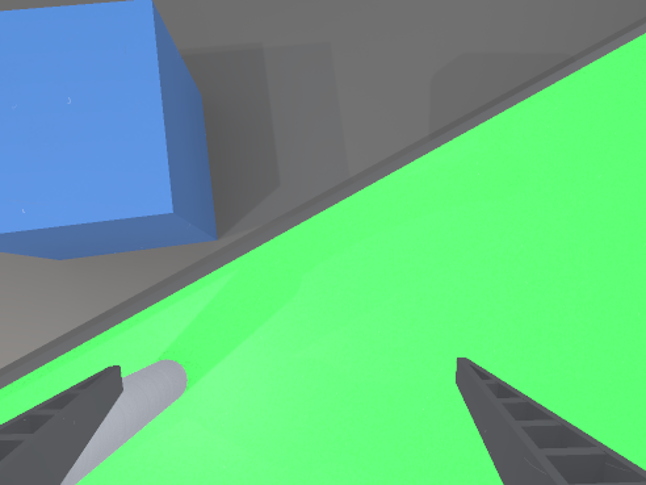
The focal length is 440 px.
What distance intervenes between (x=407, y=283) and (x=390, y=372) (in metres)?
0.199

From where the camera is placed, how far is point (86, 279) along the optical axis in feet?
0.493

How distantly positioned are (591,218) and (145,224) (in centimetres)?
113.4

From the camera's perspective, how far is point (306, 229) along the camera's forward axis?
98.9cm

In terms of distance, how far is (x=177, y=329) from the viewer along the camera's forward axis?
3.125ft

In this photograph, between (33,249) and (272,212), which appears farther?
(272,212)

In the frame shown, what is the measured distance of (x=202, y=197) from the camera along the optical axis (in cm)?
13.8

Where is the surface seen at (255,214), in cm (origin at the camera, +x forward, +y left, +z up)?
(15.5, 2.4, 1.0)

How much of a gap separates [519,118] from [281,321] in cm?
73.0

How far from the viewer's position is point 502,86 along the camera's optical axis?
0.165 metres

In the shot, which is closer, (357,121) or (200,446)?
(357,121)

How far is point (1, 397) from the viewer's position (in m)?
0.922

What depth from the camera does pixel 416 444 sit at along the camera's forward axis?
0.946 meters

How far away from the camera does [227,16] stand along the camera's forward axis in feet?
0.536

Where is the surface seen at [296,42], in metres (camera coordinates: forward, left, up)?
(0.163, 0.010, 0.074)

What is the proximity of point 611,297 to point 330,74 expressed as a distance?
108.5 centimetres
